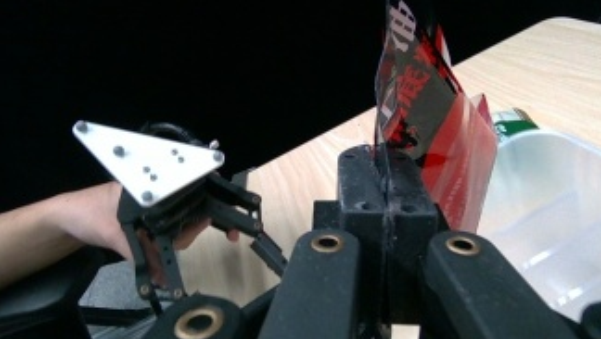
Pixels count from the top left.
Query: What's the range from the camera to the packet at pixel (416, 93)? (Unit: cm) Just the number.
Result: 10
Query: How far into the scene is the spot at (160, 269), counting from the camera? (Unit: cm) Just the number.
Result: 30
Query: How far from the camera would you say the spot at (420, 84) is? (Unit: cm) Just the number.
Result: 10
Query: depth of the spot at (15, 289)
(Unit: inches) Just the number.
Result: 16
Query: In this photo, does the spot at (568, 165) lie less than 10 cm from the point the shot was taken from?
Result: No.
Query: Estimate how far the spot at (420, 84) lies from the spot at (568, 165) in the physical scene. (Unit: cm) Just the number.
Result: 21
